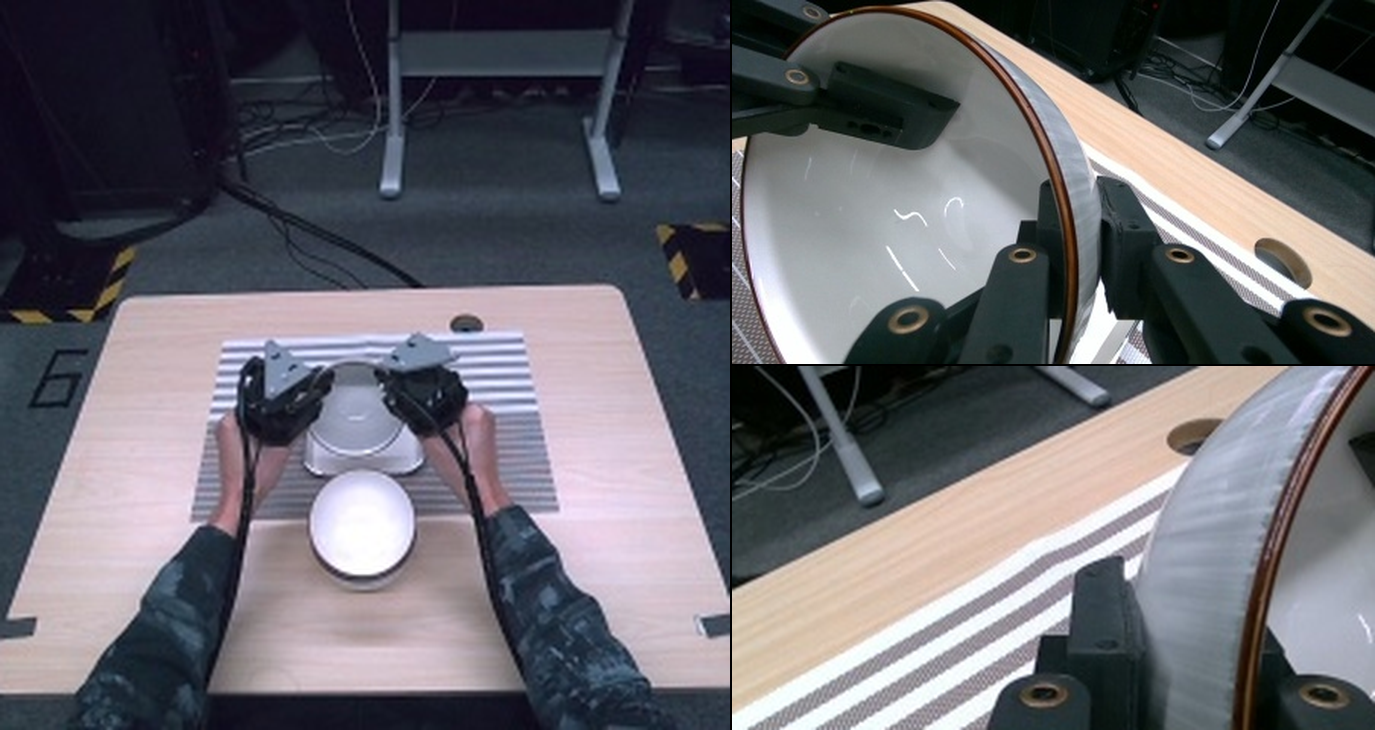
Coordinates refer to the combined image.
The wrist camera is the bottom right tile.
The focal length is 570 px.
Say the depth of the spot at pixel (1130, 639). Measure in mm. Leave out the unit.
81
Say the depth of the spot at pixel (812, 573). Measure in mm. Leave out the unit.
355
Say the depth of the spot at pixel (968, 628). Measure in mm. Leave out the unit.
288
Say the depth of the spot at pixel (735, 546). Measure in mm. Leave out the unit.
1590
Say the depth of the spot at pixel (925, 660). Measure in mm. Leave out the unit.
279
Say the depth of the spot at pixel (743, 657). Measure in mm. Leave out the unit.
309
